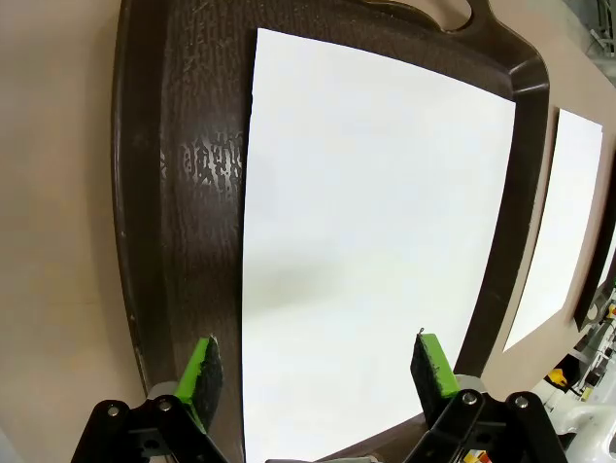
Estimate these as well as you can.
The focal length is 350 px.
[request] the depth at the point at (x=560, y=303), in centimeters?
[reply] 46
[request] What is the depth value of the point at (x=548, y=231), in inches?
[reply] 14
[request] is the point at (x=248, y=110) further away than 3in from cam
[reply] yes
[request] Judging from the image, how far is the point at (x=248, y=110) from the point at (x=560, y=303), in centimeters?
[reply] 57
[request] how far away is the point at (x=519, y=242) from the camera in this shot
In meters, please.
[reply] 0.26
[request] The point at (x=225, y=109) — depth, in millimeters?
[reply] 143
